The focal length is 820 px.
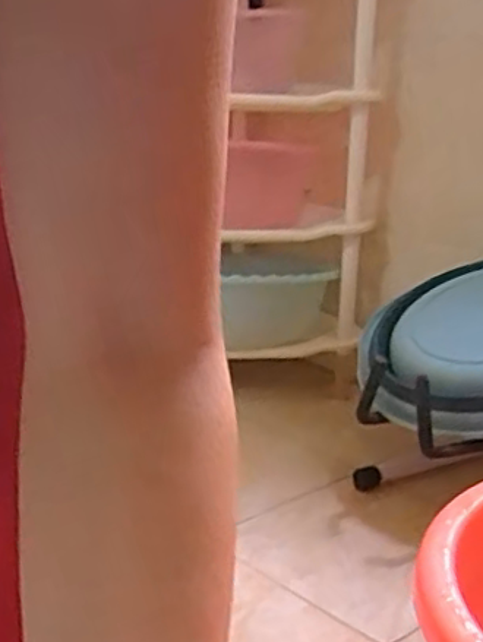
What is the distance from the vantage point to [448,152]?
1342mm

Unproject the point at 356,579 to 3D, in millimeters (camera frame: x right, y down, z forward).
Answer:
(131, 297, 898)

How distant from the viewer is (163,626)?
258mm

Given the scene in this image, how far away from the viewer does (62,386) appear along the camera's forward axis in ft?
0.914

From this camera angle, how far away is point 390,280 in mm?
1415

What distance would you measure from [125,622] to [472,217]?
1.182 meters

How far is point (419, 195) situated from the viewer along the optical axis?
137.5 centimetres

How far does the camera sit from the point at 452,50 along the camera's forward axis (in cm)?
130.1

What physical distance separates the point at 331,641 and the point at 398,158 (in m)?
0.854

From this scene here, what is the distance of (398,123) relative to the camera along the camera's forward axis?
4.480 feet

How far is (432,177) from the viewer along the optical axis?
4.463ft

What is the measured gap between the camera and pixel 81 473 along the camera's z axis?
0.900 ft

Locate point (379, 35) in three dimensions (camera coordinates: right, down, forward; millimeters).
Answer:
(216, -425, 1338)

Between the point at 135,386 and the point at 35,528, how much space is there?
0.202 feet

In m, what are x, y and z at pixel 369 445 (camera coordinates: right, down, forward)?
(0.201, 0.196, 1.258)
